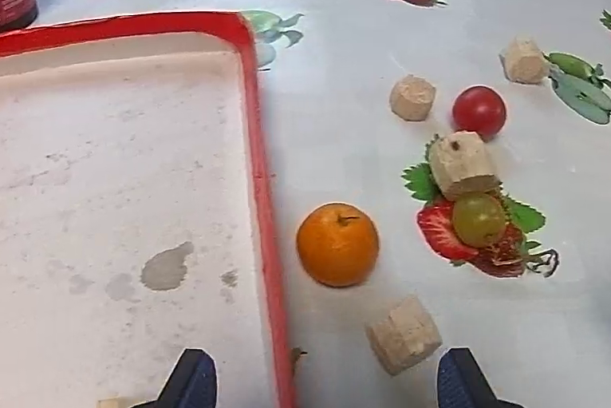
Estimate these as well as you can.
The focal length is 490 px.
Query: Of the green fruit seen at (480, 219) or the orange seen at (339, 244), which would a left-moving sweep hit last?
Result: The orange.
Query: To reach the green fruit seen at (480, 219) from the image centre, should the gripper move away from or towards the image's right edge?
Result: Towards.
